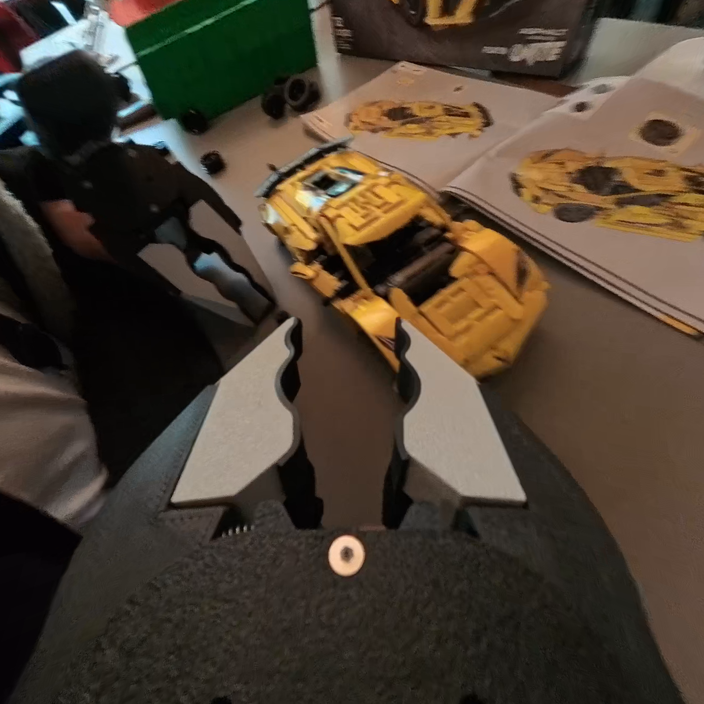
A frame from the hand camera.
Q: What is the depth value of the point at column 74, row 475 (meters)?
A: 0.204 metres
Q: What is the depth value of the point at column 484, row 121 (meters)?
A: 0.335 metres
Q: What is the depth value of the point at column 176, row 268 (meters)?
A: 0.238 metres
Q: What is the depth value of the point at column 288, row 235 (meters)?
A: 0.264 metres
